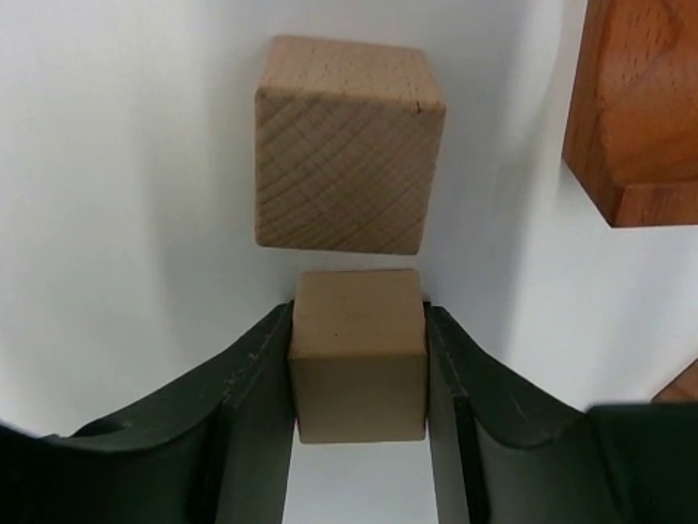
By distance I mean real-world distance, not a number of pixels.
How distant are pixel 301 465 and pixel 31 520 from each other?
0.509ft

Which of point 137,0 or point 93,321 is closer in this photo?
point 137,0

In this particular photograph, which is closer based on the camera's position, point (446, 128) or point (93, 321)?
point (446, 128)

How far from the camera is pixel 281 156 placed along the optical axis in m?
0.092

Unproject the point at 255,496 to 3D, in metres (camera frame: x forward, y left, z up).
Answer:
(0.098, 0.016, -0.039)

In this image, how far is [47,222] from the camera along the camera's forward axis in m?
0.135

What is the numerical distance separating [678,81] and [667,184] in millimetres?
22

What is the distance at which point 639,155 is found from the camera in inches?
4.00

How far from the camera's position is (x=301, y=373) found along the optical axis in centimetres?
12.7

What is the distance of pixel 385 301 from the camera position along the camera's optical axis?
0.133m

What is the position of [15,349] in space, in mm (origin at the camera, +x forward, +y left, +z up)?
(158, 88, -23)

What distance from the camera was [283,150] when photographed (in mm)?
91

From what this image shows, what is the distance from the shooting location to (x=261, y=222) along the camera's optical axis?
10.0 centimetres

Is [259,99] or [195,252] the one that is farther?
[195,252]

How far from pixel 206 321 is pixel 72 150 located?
53mm

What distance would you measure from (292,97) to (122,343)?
0.099m

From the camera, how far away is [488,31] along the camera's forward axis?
0.360ft
